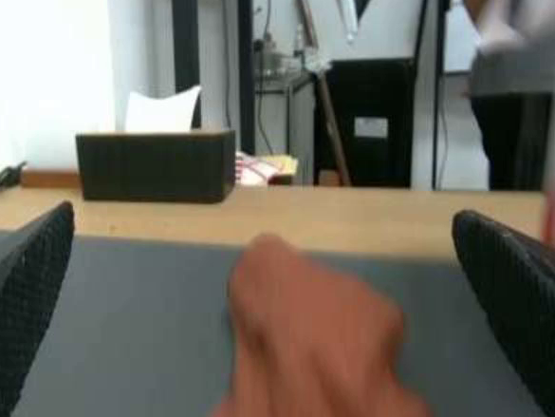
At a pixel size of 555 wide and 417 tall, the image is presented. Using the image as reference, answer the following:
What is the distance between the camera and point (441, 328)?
389mm

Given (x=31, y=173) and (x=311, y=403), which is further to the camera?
(x=31, y=173)

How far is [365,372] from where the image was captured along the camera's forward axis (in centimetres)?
26.8

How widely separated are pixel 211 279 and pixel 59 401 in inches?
7.34

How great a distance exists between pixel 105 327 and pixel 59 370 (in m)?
0.06

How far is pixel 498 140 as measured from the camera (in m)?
1.14

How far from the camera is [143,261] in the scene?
1.647 feet

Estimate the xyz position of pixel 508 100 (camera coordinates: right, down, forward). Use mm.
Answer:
(506, -182, 1103)

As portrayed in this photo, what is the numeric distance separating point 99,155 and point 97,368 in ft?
1.32

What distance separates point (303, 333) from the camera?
0.29 metres

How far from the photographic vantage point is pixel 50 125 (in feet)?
2.83

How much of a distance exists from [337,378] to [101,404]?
15.8 centimetres

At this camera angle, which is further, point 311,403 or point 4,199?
point 4,199

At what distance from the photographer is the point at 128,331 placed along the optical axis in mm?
379

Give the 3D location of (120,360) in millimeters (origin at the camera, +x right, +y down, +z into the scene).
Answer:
(-120, 87, 344)

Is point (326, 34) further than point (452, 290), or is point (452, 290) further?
point (326, 34)

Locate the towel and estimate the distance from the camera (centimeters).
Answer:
(310, 380), 26.6 centimeters

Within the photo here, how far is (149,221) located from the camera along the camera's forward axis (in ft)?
2.04
